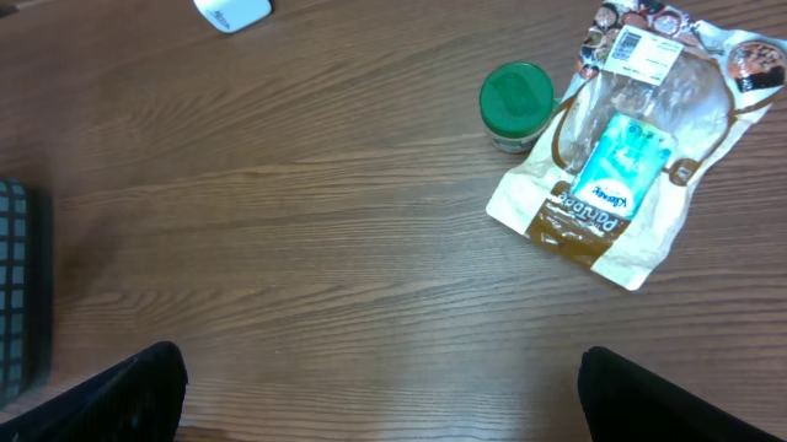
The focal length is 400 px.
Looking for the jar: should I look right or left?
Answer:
Right
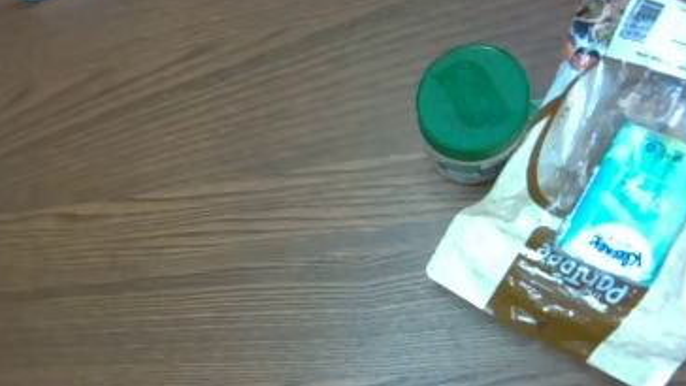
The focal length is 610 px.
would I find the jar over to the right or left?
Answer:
Right
